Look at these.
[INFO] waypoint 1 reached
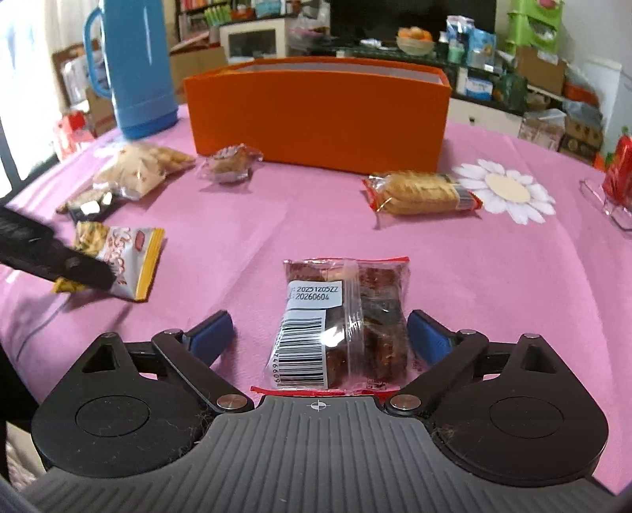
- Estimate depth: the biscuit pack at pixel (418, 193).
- 22.5cm
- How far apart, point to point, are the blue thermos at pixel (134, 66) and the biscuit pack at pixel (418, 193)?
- 50.0cm
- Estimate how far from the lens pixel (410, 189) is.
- 22.5cm
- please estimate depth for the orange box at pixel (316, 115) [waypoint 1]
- 25.8cm
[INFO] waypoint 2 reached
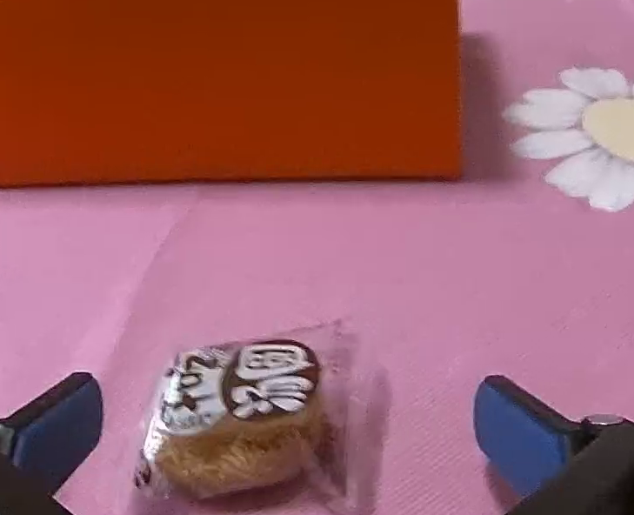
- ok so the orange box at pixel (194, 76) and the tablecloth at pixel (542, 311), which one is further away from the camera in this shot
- the orange box
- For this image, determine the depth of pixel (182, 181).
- 29.2cm
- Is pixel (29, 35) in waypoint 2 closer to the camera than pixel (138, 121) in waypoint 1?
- yes
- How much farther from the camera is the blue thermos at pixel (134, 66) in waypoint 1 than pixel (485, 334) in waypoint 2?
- 15.3cm
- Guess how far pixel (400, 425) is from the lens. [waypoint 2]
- 17.9cm
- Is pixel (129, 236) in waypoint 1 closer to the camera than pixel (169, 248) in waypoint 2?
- yes
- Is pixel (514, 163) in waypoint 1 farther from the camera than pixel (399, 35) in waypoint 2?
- yes
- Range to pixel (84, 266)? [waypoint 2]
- 25.3cm
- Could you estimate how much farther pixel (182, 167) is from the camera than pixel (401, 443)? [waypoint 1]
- 25.7cm
